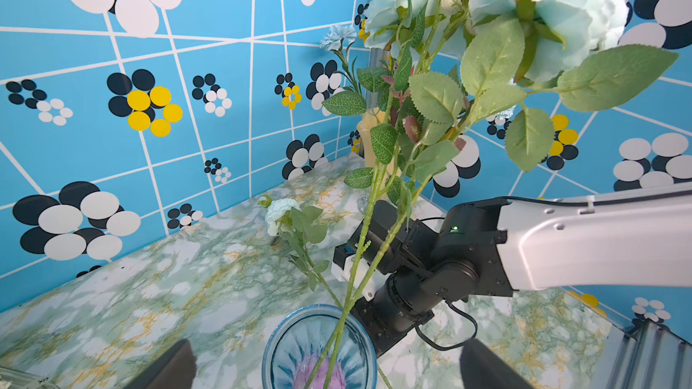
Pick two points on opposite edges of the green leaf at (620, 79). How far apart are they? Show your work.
True size ≈ 3.1 cm
Edge pixels: (608, 49), (629, 100)
Size in the image = √((629 − 608)² + (100 − 49)²) = 55 px
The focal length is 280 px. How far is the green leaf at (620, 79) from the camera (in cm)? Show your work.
Distance = focal length × true size / size in the image = 280 × 3.1 / 55 = 15.8 cm
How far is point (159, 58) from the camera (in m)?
0.457
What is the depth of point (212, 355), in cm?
44.9
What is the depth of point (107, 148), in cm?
47.9
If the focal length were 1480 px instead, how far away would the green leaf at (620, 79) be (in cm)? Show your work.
Distance = focal length × true size / size in the image = 1480 × 3.1 / 55 = 83.4 cm
